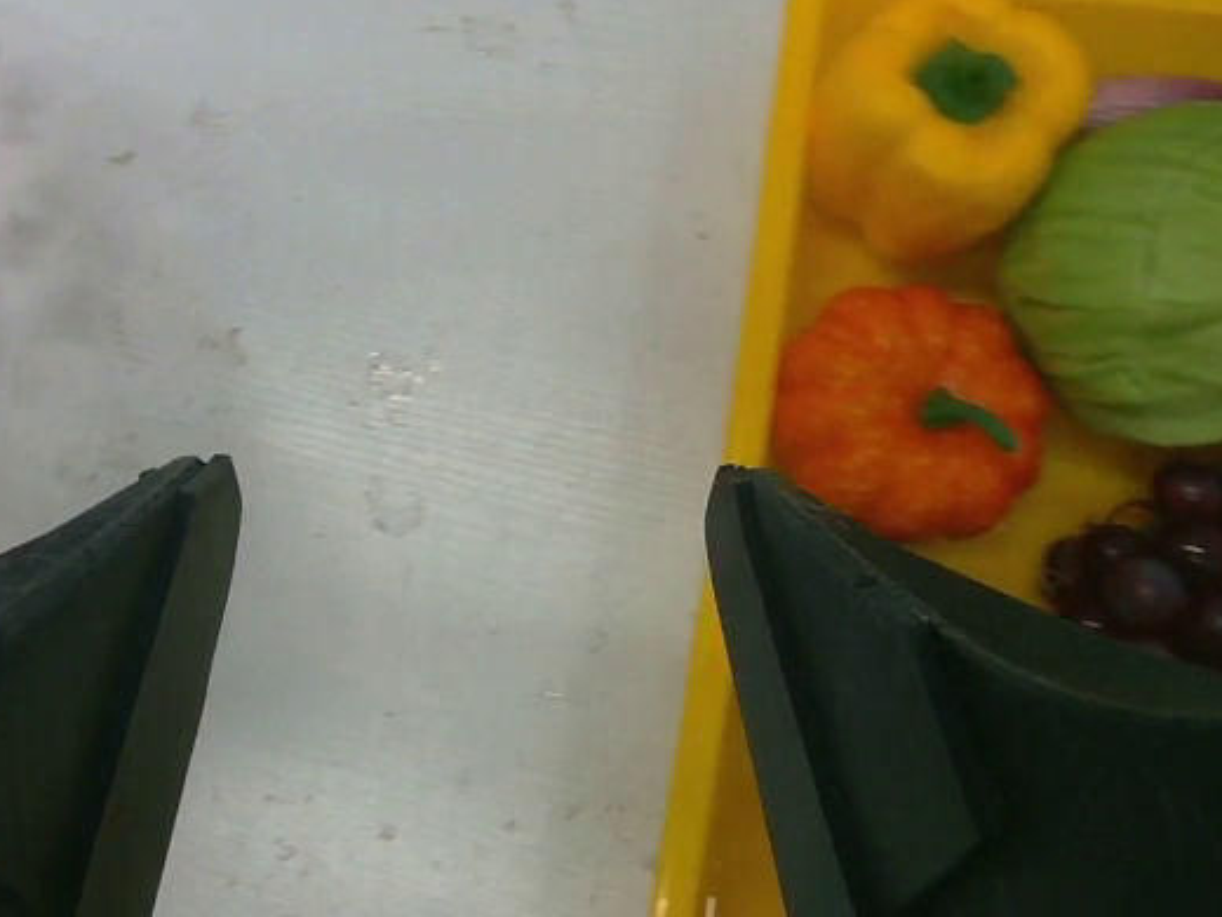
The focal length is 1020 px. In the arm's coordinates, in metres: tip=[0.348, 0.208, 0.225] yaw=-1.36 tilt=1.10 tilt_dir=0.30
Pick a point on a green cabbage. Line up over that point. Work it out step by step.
Green cabbage: at (1190, 259)
Spot straight below the gripper: (580, 535)
Error right in the picture ≈ 0.164 m
Error up in the picture ≈ 0.064 m
Picture right, in the arm's axes = (cos(yaw), sin(yaw)) = (cos(-1.36), sin(-1.36)) = (0.209, -0.978)
Picture up, in the arm's axes = (-sin(yaw), cos(yaw)) = (0.978, 0.209)
Move = error right × picture right + error up × picture up = 0.164 × (0.209, -0.978) + 0.064 × (0.978, 0.209) = (0.097, -0.147) m
Goal = tip + move = (0.348, 0.208) + (0.097, -0.147) = (0.445, 0.061) m
Distance to move = √(0.097² + (-0.147)²) = 0.176 m
Already lined up (within 0.02 m)? 0.176 ≥ 0.02, so no
